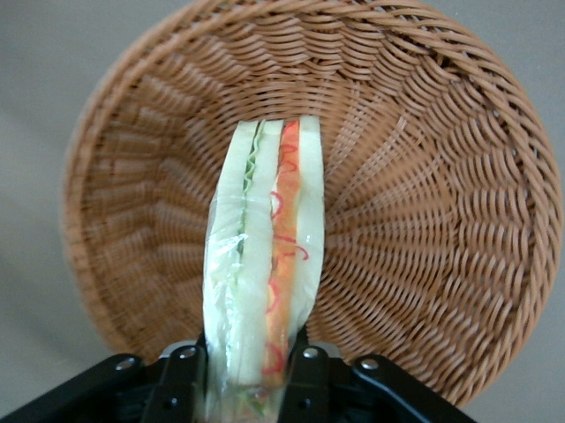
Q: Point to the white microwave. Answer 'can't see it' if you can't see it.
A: can't see it
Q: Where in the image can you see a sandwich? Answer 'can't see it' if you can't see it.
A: [265, 264]
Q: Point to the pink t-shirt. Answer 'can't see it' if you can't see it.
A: can't see it
